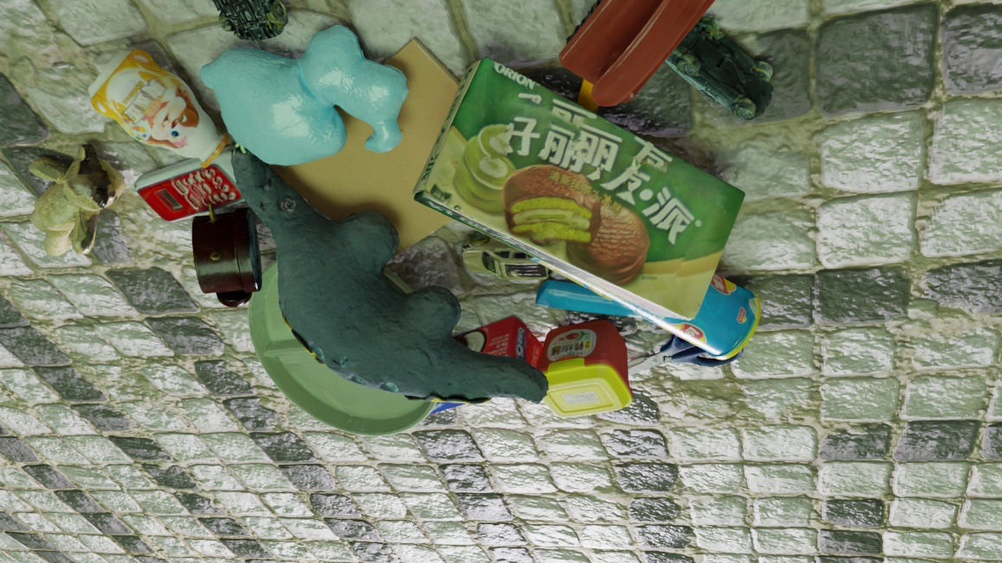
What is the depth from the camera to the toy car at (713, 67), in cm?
56.9
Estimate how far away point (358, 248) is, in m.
0.684
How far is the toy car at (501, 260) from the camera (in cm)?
74.7
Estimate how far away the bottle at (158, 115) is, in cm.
66.4
